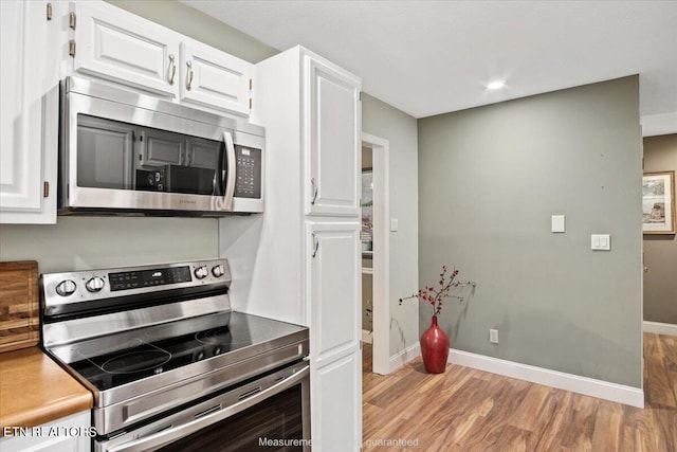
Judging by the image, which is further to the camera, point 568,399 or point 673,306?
point 673,306

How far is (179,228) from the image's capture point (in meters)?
1.90

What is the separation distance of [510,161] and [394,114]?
1.11m

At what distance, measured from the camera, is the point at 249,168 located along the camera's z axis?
182 cm

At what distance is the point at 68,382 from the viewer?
1092mm

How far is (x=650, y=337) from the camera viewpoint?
439 cm

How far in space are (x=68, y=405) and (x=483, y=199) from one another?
329 cm

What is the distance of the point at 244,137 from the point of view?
1.80 meters

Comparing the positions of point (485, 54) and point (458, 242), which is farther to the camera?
point (458, 242)

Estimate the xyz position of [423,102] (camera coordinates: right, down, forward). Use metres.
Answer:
(0.76, -1.10, 3.39)

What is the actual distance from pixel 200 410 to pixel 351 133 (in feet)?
4.72

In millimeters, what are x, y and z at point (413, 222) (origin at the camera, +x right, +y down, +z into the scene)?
(740, -31, 3783)

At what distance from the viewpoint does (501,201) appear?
3377 mm

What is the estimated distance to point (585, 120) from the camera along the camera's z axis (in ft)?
9.74

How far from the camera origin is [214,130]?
5.51 ft

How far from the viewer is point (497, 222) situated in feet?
11.2

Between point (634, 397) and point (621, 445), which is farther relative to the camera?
point (634, 397)

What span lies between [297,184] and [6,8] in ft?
3.69

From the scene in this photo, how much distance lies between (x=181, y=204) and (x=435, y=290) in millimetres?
2777

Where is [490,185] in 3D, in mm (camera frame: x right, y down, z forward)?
(1368, -362, 3438)

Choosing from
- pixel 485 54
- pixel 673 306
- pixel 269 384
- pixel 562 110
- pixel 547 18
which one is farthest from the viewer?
pixel 673 306

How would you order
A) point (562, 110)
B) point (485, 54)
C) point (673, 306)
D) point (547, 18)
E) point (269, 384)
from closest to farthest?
point (269, 384) < point (547, 18) < point (485, 54) < point (562, 110) < point (673, 306)

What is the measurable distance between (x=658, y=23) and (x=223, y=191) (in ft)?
8.15
